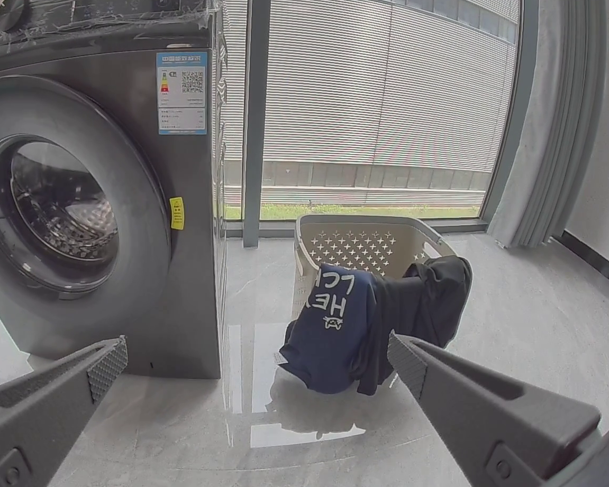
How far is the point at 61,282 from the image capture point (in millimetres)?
416

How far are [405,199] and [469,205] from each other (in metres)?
0.524

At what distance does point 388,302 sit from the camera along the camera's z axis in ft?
1.843

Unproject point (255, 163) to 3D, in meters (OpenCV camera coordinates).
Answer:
(-0.182, -0.304, 1.010)

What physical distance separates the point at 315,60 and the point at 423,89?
563mm

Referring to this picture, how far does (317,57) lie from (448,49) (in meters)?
0.695

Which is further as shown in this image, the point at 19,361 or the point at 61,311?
the point at 19,361

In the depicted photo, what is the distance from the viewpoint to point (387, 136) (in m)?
1.260

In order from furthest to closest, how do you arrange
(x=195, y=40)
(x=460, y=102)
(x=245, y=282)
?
(x=460, y=102), (x=245, y=282), (x=195, y=40)

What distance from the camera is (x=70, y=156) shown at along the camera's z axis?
321 mm

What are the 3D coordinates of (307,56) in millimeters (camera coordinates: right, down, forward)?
(37, -761, 978)

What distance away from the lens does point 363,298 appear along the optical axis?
1.766 ft

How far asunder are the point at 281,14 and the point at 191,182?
3.135 ft

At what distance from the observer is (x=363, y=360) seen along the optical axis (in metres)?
0.578

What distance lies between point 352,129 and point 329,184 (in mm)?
284

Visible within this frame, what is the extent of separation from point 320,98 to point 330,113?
8.1 centimetres

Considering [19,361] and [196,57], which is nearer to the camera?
[196,57]

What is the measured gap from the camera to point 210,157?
354 mm

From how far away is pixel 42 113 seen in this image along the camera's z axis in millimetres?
238

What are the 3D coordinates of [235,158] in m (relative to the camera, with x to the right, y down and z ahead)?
(-0.276, -0.344, 1.061)

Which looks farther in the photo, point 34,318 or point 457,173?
point 457,173

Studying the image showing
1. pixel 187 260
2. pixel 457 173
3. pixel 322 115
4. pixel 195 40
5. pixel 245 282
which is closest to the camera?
pixel 195 40

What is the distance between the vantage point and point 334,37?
3.141 feet
